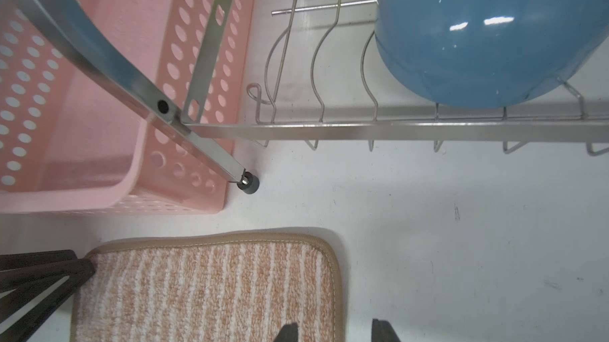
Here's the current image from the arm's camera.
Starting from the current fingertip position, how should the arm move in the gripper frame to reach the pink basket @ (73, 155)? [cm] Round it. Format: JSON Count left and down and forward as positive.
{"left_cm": 26, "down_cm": -2, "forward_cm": 17}
